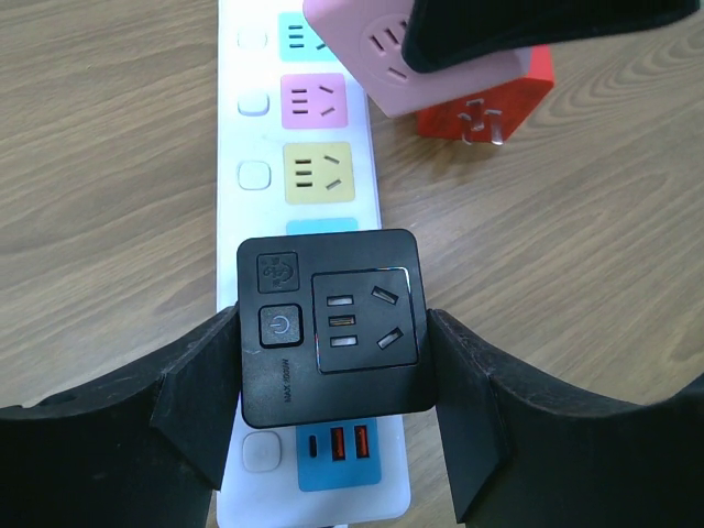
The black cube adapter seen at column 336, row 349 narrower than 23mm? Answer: No.
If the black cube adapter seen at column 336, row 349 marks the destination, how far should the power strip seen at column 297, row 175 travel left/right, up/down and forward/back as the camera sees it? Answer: Right 18mm; down 62mm; back 45mm.
